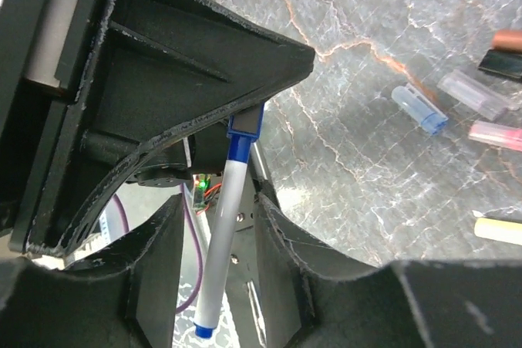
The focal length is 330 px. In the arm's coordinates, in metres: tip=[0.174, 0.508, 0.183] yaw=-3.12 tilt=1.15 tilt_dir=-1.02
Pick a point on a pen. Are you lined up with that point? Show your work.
Pen: pixel (224, 233)
Going straight down, the gripper lands at: (218, 201)
Error right in the picture ≈ 0.013 m
Error up in the picture ≈ -0.011 m
Picture right, in the arm's axes = (cos(yaw), sin(yaw)) = (cos(-3.12), sin(-3.12)) = (-1.000, -0.022)
Picture up, in the arm's axes = (-sin(yaw), cos(yaw)) = (0.022, -1.000)
Move = error right × picture right + error up × picture up = 0.013 × (-1.000, -0.022) + (-0.011) × (0.022, -1.000) = (-0.013, 0.011) m
Goal = tip + move = (0.174, 0.508) + (-0.013, 0.011) = (0.161, 0.519) m
Distance to move = √((-0.013)² + 0.011²) = 0.017 m
Lined up (within 0.02 m)? 0.017 < 0.02, so yes
